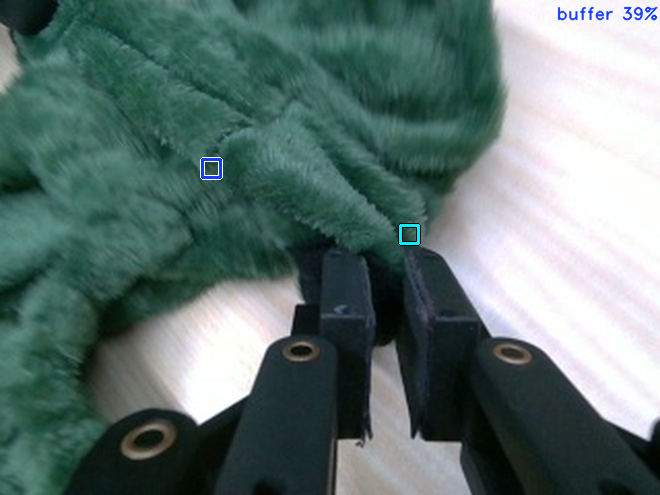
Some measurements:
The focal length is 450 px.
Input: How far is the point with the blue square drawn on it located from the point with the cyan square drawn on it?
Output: Estimated: 4.8 cm.
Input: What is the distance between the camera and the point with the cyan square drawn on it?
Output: 10.5 cm or so.
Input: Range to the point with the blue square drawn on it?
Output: 10.4 cm.
